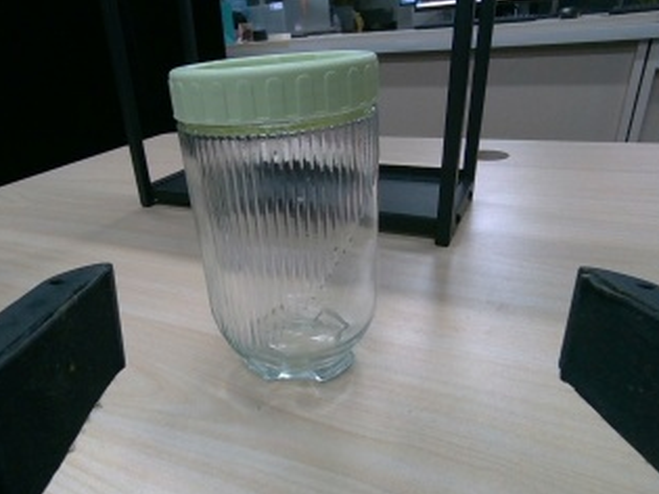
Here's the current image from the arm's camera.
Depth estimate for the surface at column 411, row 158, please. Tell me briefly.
Looks like 22 inches.

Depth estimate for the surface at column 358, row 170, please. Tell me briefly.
Looks like 7 inches.

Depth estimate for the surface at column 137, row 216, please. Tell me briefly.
Looks like 17 inches.

